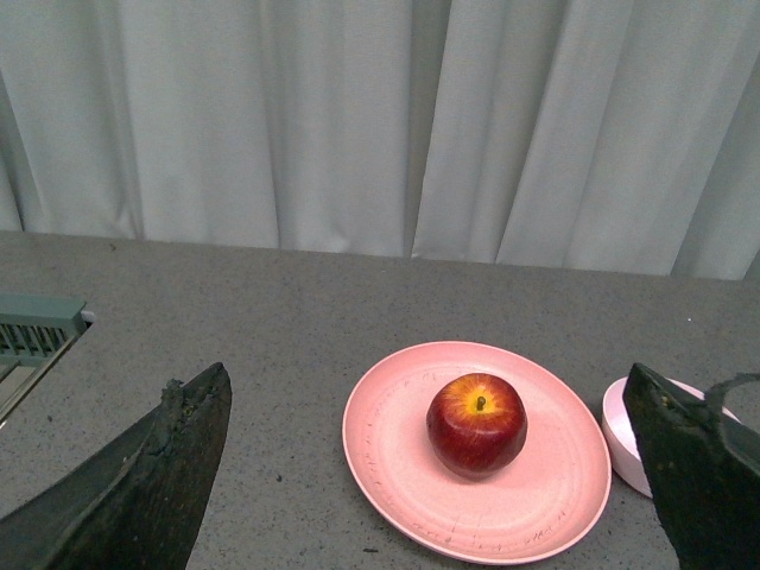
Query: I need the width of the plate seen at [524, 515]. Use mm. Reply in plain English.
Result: Looks like 221 mm.
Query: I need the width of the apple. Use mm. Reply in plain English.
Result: Looks like 81 mm.
